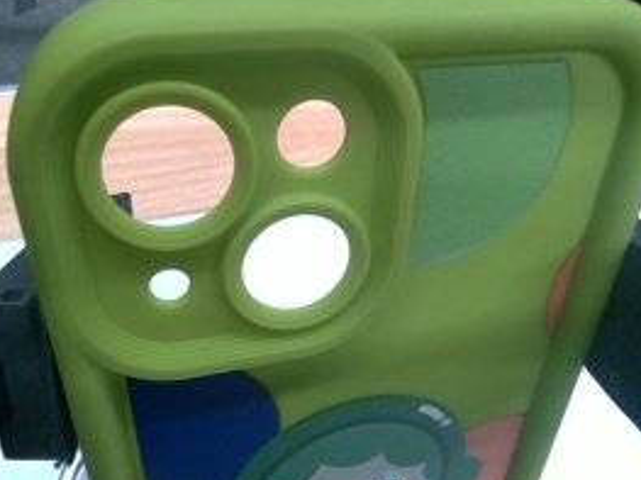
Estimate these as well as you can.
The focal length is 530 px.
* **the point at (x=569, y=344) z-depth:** 3.3 inches
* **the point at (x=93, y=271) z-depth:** 2.3 inches
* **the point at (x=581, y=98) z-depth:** 2.6 inches
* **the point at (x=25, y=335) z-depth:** 2.6 inches
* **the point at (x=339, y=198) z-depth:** 2.5 inches
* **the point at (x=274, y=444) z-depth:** 3.1 inches
